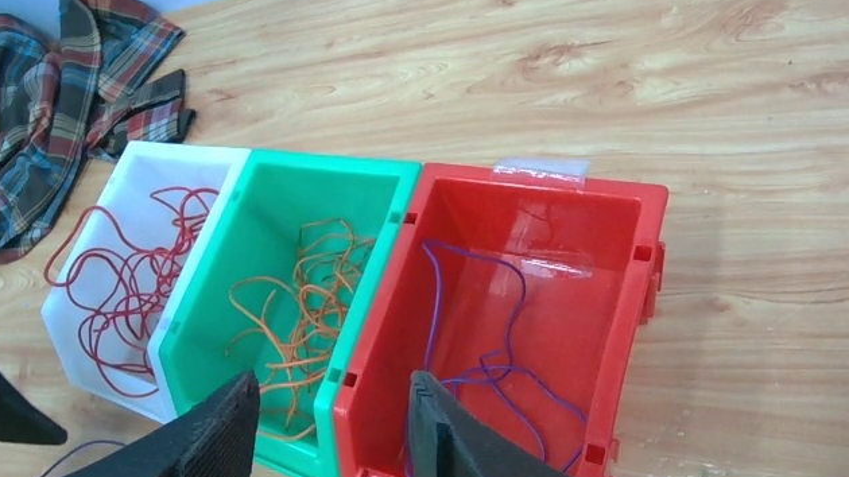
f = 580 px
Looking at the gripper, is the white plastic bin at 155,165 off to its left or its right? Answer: left
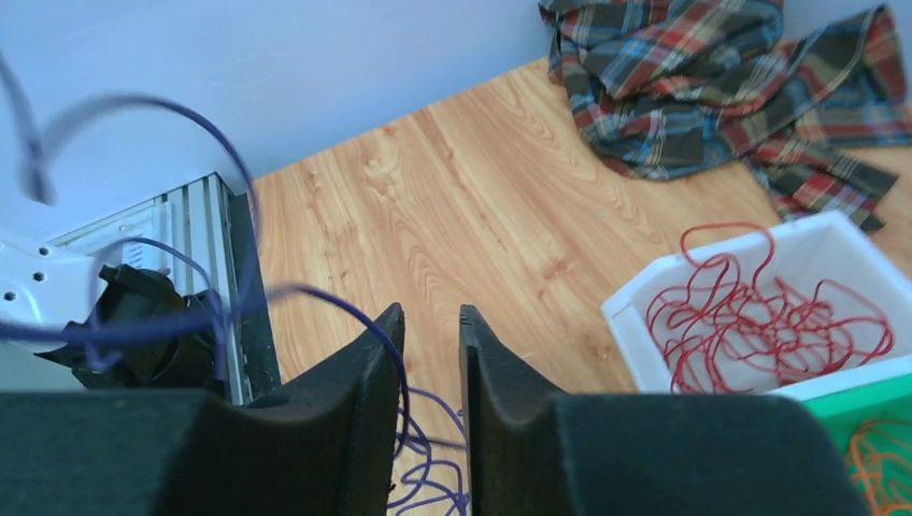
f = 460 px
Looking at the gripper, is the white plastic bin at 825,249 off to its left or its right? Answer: right
